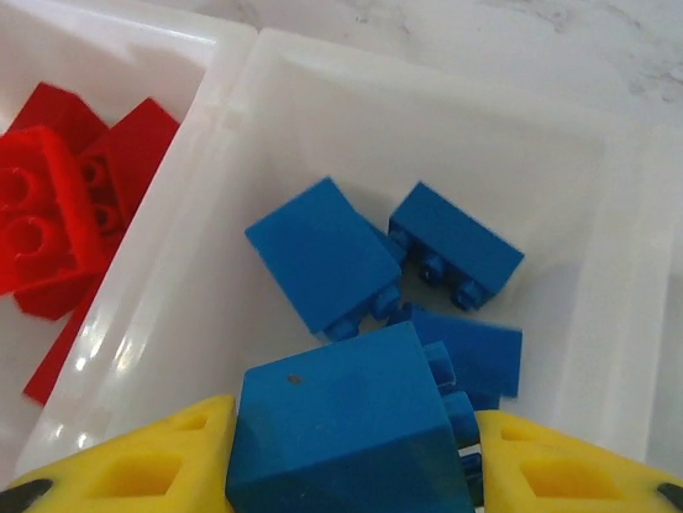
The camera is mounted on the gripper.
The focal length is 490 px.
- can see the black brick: false
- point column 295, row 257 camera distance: 14 centimetres
